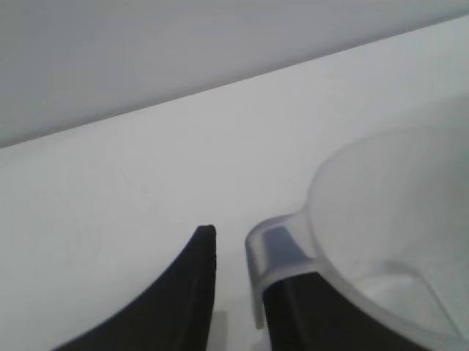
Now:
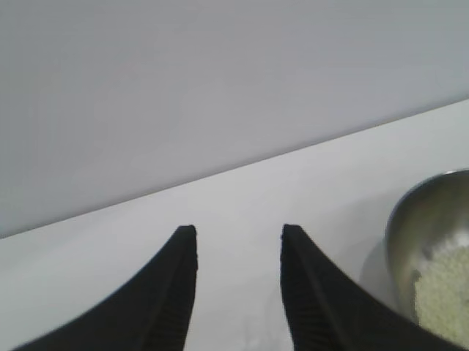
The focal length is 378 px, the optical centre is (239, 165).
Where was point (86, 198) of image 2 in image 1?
[35, 120]
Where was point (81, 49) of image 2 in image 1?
out of view
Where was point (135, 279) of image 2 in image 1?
on the gripper
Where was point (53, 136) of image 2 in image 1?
out of view
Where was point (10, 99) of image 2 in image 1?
out of view
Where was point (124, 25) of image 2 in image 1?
out of view
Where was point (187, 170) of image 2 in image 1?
[185, 82]
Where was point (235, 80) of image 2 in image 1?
out of view
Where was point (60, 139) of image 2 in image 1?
out of view
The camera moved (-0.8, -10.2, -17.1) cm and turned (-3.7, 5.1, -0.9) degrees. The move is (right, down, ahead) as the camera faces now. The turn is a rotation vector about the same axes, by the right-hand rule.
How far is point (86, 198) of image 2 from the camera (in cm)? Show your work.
In image 1: (35, 120)
Lens distortion: small
Without the rotation = (35, 120) rotated by (3.7, -5.1, 0.9) degrees = (-12, 88)
Shift in y = 88 − 198 = -110 px
Pixels from centre = 88 − 165 = -77 px
Depth = (focal length × move down − pixels from centre × move ahead) / shift = (378 × (-10.2) − (-77) × (-17.1)) / (-110) = (-3855.6 − 1316.7) / (-110) = -5172.3 / (-110) = 47.0 cm
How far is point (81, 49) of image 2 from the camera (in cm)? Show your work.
In image 1: out of view, so can't triangulate
Estimated depth ≈ 35.3 cm
